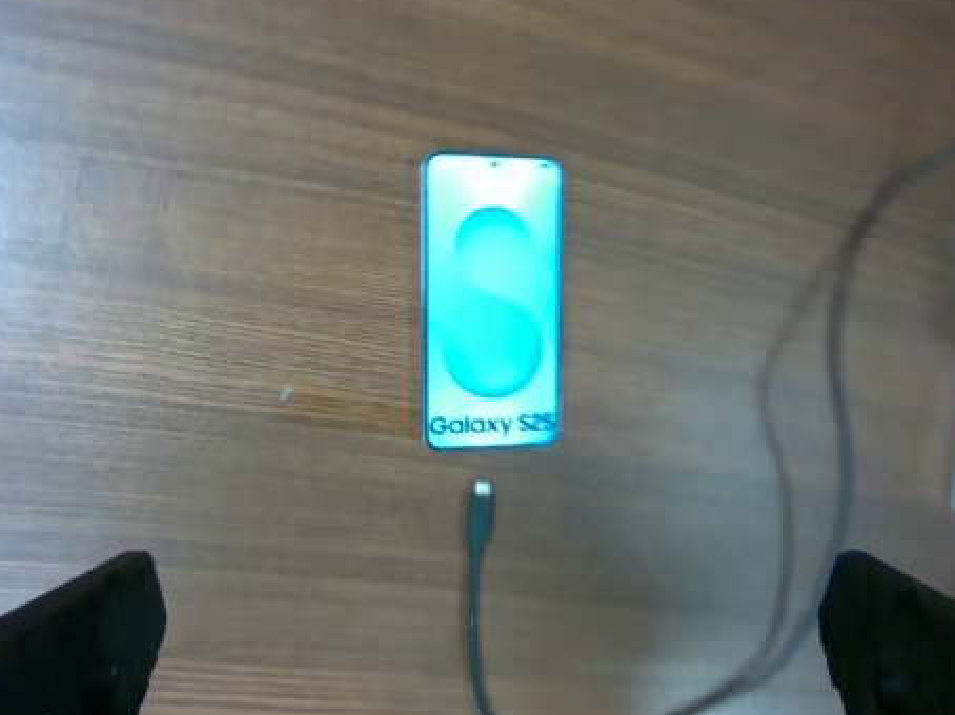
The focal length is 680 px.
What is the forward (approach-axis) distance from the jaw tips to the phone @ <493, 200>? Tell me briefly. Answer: 26.2 centimetres along the approach axis.
